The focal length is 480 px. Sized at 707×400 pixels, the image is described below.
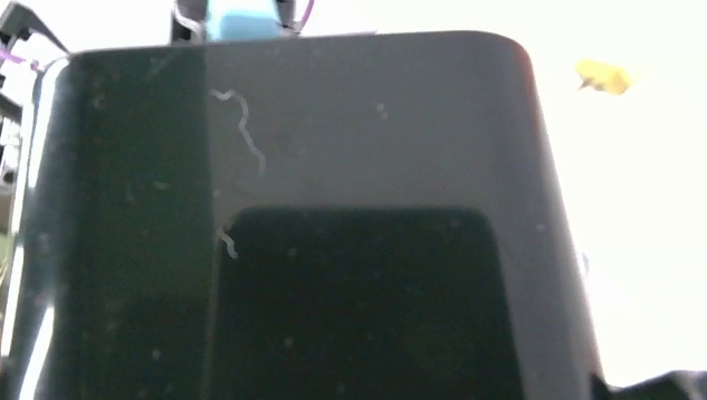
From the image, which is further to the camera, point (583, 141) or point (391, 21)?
point (391, 21)

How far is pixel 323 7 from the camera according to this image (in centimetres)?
75.6

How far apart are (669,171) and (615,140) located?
51 millimetres

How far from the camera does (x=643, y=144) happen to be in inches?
15.06

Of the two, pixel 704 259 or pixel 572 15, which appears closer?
pixel 704 259

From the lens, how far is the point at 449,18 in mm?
643

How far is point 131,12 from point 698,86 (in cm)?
70.8

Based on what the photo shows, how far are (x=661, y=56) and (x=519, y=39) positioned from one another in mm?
153

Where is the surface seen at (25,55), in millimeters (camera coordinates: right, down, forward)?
(-291, -129, 408)

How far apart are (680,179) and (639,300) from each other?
8.9 centimetres

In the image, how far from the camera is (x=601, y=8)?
473 millimetres

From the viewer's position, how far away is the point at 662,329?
1.035 feet

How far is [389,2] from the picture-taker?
2.500 feet

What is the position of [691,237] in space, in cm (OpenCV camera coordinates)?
(21.7, 2.5, 33.0)

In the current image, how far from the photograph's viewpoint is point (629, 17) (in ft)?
1.469

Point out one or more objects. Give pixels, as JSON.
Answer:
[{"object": "adapter", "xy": [285, 236]}]

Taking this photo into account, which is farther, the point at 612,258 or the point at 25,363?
the point at 612,258

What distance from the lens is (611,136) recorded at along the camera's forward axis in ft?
1.329
